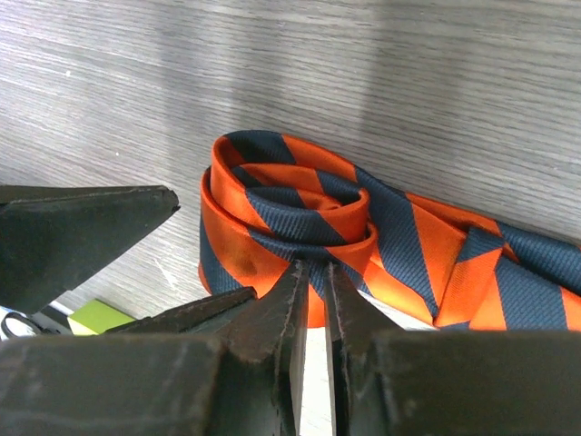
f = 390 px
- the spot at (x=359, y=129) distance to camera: 144 mm
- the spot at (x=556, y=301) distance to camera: 122 mm
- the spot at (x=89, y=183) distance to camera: 253 mm
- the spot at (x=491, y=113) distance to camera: 119 mm
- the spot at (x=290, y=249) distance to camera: 131 mm
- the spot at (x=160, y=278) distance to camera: 265 mm
